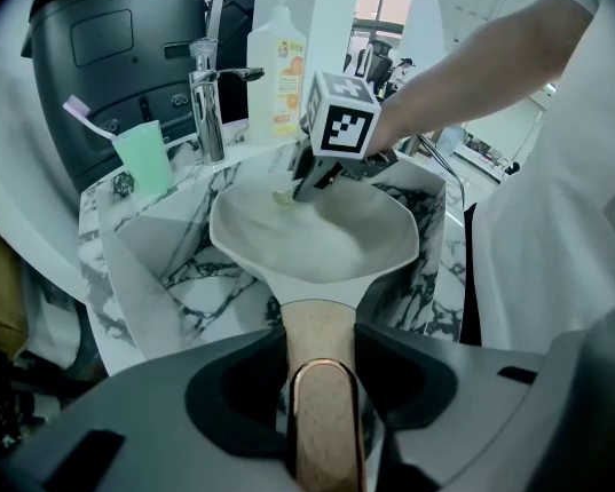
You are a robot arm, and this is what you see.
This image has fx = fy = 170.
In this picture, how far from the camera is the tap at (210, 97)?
That's 192 mm.

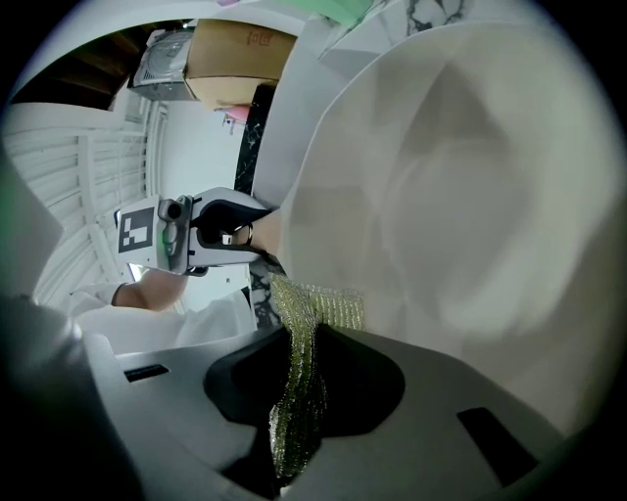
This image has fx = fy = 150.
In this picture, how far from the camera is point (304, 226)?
That's 147 mm.

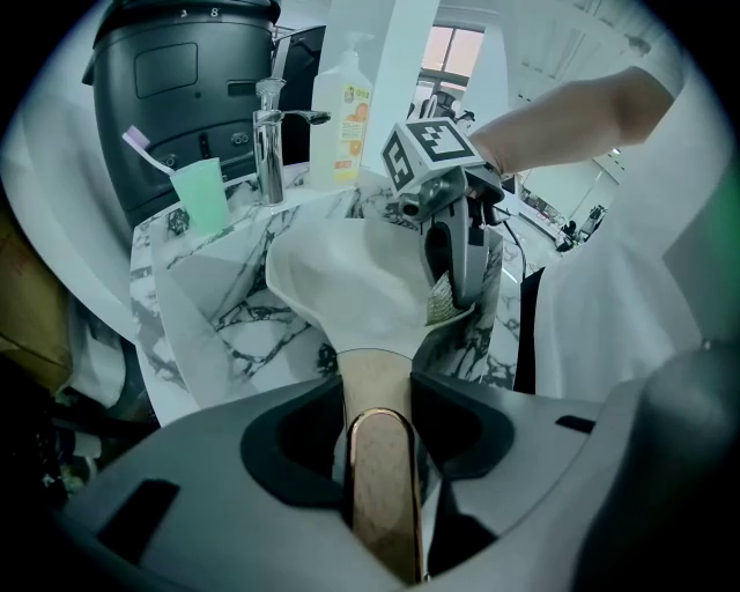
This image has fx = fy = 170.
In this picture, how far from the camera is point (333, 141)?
That's 253 mm.

